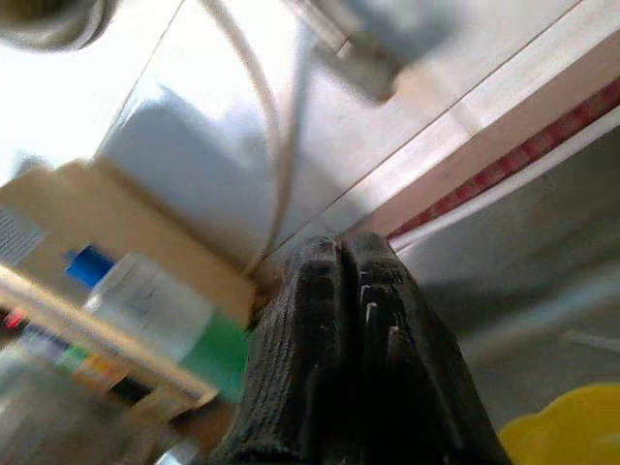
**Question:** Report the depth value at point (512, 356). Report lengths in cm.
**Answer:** about 34.6 centimetres

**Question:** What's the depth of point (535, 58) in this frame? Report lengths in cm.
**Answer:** about 31.1 centimetres

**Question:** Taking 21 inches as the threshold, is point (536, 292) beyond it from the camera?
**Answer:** no

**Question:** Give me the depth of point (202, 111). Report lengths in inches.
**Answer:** about 15.5 inches

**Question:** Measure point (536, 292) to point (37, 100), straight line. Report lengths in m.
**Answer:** about 0.545 metres

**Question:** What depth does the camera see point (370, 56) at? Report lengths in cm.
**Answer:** about 28.9 centimetres

